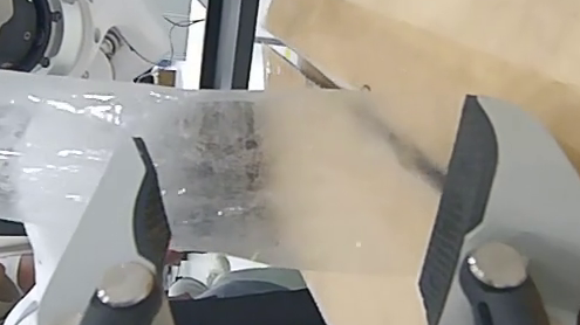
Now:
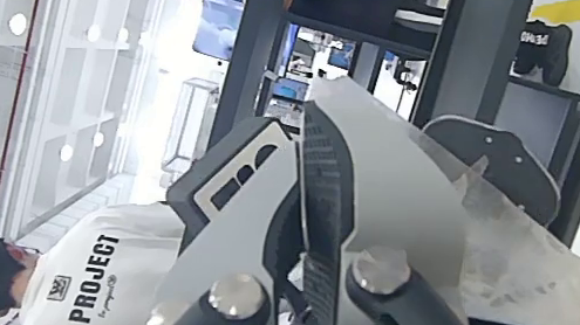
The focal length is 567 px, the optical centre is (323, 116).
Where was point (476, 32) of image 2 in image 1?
out of view
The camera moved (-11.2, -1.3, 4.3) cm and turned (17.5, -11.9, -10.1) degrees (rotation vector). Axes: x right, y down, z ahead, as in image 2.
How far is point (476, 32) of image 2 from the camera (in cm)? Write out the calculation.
Same point in image 1: out of view, so can't triangulate
Depth ≈ 82.9 cm
